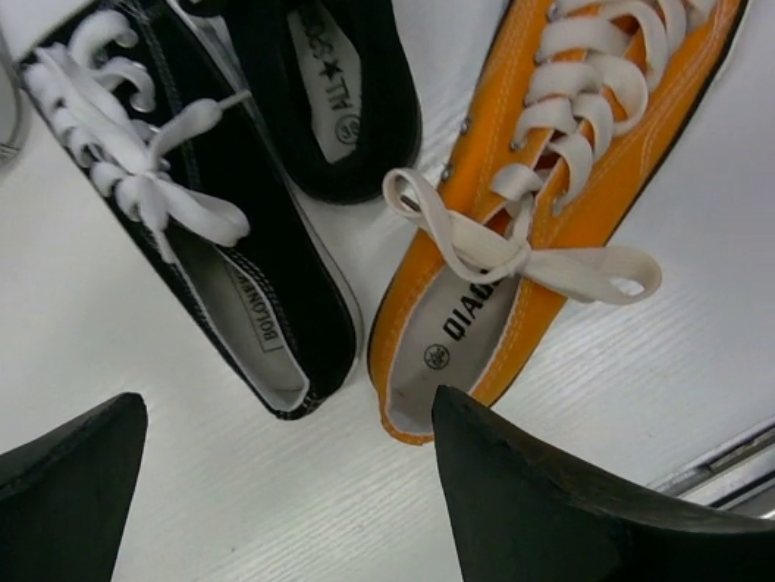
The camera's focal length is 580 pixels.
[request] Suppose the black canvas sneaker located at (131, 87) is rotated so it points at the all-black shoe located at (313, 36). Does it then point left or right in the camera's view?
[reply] right
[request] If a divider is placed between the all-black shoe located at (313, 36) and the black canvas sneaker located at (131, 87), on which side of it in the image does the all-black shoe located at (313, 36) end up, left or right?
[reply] right
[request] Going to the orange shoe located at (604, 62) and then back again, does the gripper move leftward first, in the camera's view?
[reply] no
